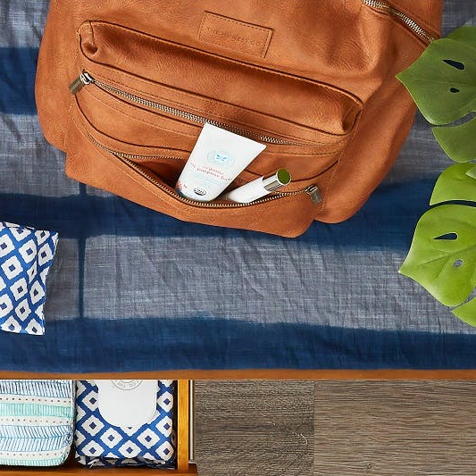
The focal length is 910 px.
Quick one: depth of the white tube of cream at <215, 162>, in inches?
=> Roughly 31.0 in.
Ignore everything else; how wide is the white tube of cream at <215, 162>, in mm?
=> Roughly 46 mm.
